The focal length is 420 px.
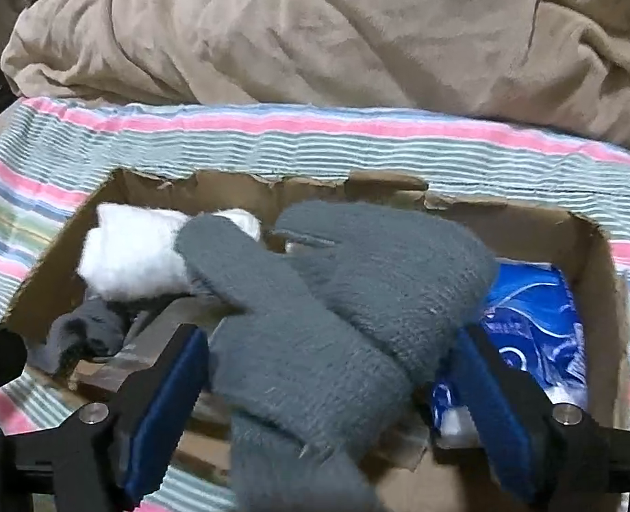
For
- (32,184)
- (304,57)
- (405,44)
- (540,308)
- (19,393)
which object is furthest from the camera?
(32,184)

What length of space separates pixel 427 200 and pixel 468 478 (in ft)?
0.38

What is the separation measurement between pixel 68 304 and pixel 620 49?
14.84 inches

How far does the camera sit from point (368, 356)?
10.8cm

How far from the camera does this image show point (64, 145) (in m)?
0.34

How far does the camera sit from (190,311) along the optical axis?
166 mm

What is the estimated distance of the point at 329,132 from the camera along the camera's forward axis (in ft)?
0.92

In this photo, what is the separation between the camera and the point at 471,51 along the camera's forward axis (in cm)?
23.5

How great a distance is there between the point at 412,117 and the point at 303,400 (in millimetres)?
224

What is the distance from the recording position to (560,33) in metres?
0.21

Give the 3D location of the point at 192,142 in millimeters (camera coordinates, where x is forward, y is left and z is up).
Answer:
(308, 96, 86)

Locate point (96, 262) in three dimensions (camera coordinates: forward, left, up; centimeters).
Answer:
(16.2, 9.3, -0.4)

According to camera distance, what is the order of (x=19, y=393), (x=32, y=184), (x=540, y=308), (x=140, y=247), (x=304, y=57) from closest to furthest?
(x=540, y=308)
(x=140, y=247)
(x=19, y=393)
(x=304, y=57)
(x=32, y=184)

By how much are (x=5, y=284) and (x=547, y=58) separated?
432mm

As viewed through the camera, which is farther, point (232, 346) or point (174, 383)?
point (232, 346)

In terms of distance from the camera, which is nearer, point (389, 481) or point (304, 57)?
point (389, 481)

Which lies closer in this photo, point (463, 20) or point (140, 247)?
point (140, 247)

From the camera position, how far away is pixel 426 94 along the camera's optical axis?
26.9 centimetres

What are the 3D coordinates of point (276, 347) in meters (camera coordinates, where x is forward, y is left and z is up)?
(0.113, 0.011, -0.025)

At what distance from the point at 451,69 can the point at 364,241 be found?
0.569ft

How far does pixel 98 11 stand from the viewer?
392 millimetres

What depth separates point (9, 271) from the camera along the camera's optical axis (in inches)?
11.78

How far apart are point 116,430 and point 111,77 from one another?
1.482ft
